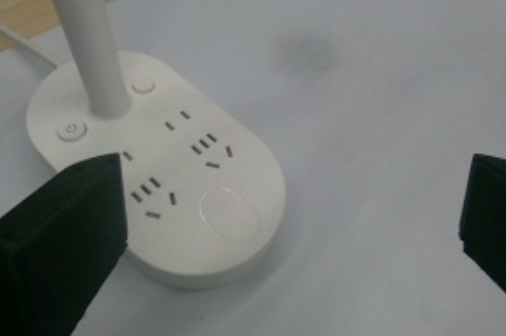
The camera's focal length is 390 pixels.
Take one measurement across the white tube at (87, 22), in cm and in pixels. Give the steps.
Actual size ~ 2.0 cm
Edges: (64, 29), (107, 18)
Size in pixels = sqrt((107 - 64)**2 + (29 - 18)**2) = 44 px
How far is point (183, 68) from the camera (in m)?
0.31
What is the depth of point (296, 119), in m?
0.29
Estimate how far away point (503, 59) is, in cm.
35.6
